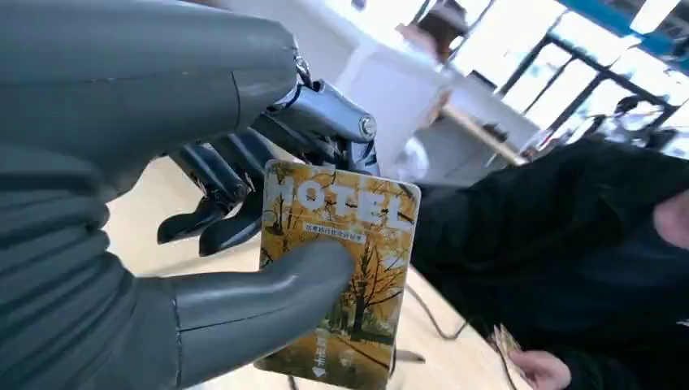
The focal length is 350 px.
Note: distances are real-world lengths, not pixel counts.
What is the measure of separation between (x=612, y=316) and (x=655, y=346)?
7.1cm

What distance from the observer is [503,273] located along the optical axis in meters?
0.633

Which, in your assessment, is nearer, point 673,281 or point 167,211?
point 167,211

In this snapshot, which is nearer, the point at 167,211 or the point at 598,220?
the point at 167,211

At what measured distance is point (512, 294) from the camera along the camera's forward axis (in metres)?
0.631

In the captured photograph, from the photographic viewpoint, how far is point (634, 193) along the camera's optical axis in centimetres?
54.5

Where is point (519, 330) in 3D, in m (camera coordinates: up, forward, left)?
(-0.241, 0.623, -0.305)

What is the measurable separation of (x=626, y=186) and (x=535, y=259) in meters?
0.183

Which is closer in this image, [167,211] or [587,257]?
[167,211]

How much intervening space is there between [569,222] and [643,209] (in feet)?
0.329

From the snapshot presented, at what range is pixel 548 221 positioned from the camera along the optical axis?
606mm

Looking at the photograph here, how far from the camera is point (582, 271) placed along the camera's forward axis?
1.886 ft

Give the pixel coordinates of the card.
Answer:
[348,243]

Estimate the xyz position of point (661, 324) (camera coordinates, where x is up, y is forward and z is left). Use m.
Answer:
(-0.200, 0.539, -0.487)

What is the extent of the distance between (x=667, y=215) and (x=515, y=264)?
229mm

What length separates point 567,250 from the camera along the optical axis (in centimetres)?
58.3

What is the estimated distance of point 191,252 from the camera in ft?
1.024

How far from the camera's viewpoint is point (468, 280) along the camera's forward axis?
662 mm
